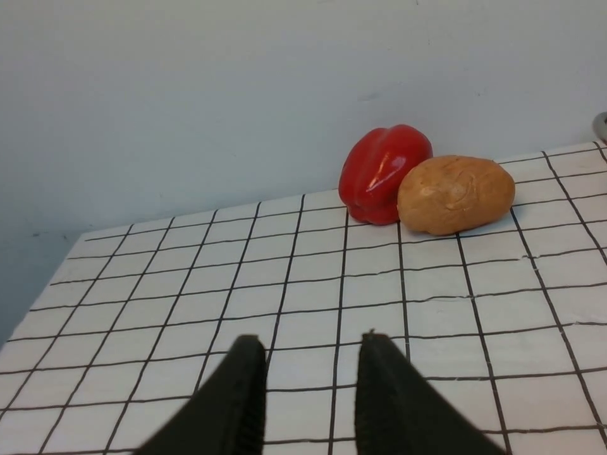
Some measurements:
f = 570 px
Now find how far pixel (568, 234) is from pixel (466, 43).
A. 7.5in
B. 14.8in
C. 3.8in
A.
Find out if pixel (568, 234) is farther than 9in from the camera
A. No
B. Yes
B.
What is the direct line distance between pixel (387, 141) and pixel (148, 19)?
A. 9.3in
B. 18.3in
A.
